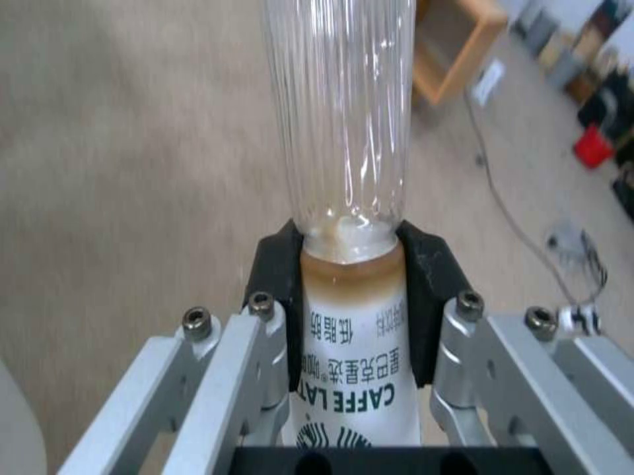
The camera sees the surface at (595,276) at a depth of one hundred thirty-seven centimetres.
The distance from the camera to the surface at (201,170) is seventy-four centimetres.
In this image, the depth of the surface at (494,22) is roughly one hundred two centimetres.
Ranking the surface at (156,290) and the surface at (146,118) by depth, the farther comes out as the surface at (146,118).
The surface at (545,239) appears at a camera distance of one hundred thirty-six centimetres.
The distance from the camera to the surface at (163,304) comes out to fifty-seven centimetres.
